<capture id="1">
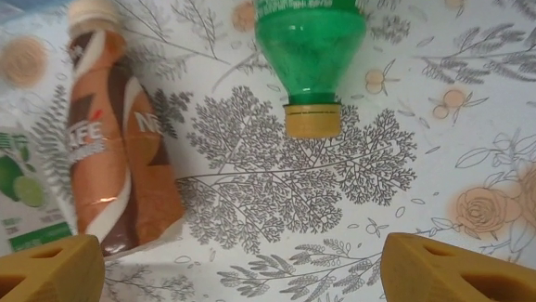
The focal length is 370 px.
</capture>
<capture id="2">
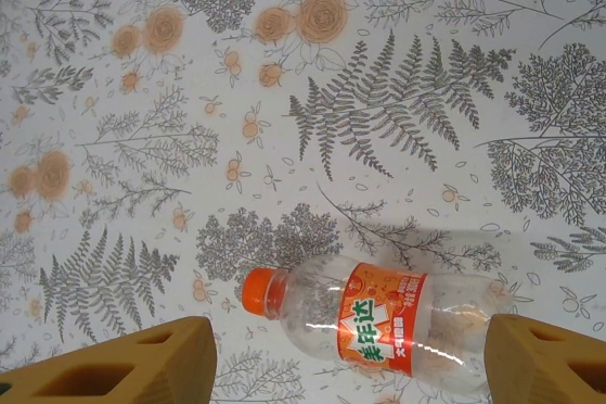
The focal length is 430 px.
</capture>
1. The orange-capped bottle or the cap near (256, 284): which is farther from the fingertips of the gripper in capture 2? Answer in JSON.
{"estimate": "cap"}
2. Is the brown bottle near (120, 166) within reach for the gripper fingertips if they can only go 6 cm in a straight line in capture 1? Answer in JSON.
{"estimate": false}
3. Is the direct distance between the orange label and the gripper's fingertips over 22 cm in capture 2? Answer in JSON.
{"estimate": false}
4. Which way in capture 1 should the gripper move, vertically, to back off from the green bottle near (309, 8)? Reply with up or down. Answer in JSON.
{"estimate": "down"}
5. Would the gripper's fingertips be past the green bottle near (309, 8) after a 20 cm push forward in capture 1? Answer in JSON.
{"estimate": true}
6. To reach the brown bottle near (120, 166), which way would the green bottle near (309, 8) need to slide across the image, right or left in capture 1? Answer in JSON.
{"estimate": "left"}
